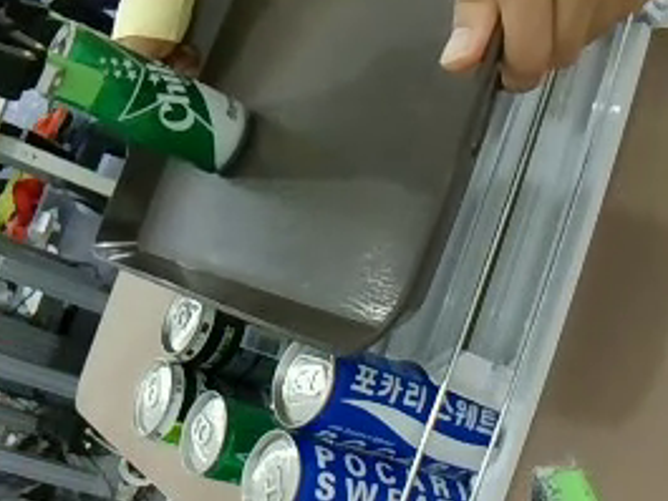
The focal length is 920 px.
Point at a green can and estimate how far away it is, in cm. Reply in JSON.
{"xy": [225, 426], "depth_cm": 52.5}
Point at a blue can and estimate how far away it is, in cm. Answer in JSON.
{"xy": [366, 401], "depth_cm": 46.7}
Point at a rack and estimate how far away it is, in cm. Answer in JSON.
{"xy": [487, 320], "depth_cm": 57.8}
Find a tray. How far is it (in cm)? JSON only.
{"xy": [321, 23], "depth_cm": 60.4}
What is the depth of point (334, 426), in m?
0.461
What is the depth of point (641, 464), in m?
0.459
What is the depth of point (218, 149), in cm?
59.8
